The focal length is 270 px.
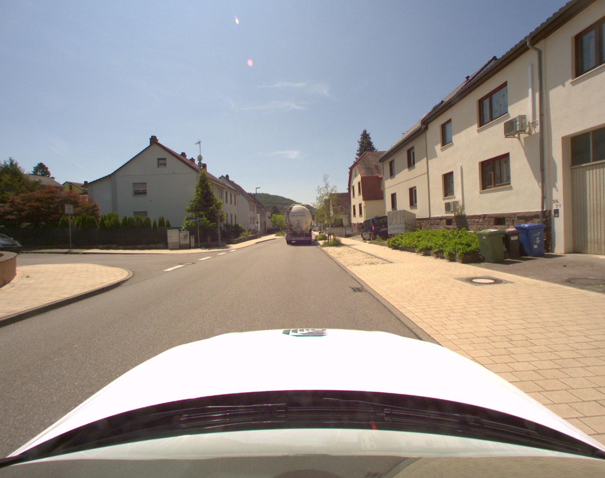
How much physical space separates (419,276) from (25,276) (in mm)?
12048

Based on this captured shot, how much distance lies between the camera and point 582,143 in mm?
8453

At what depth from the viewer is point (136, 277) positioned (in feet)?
28.6

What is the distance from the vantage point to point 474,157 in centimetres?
1261

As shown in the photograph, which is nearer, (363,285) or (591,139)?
(363,285)

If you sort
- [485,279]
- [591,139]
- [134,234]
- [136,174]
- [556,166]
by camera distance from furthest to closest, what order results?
[136,174] → [134,234] → [556,166] → [591,139] → [485,279]

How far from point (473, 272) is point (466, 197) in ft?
24.5

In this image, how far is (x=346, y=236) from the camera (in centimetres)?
3312

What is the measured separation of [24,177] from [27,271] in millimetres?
20349

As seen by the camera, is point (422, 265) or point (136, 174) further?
point (136, 174)

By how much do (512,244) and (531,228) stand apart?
0.77 meters

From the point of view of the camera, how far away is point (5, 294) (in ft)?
20.2

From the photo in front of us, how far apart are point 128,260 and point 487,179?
18.1 meters

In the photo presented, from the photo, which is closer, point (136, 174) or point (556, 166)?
point (556, 166)

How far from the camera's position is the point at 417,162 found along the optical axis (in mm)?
18288

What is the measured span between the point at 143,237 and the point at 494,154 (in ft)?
72.2

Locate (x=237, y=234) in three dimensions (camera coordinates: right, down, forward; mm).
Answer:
(-8723, -627, 35753)

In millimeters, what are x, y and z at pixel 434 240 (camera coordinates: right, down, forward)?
(5914, 59, 12115)

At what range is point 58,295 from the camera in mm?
5958

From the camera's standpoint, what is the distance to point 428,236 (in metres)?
13.3

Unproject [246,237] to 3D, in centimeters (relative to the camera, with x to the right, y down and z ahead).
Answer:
(-719, -20, 3426)

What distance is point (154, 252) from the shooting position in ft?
60.8

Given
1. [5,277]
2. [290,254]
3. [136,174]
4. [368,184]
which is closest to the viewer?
[5,277]
